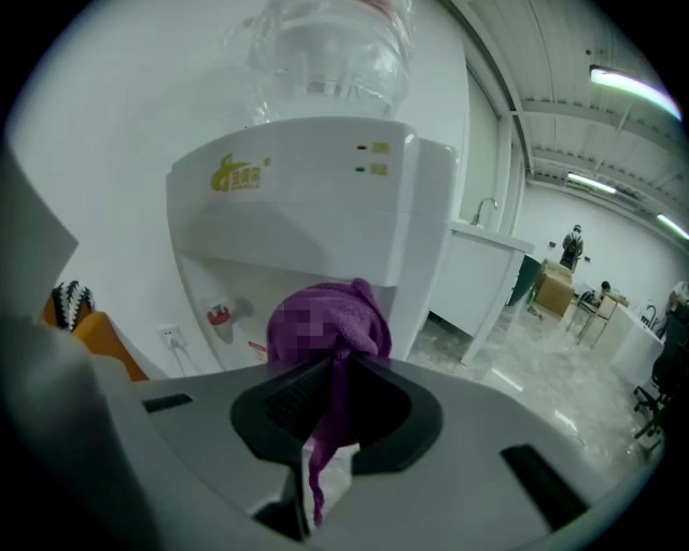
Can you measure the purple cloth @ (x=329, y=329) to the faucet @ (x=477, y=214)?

160.1 centimetres

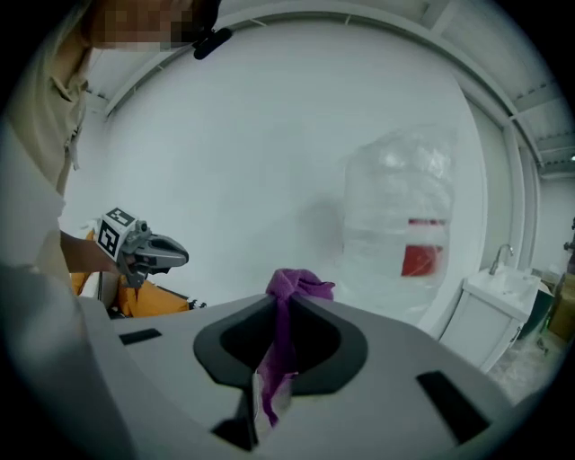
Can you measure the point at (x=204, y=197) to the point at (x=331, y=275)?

71.4 centimetres

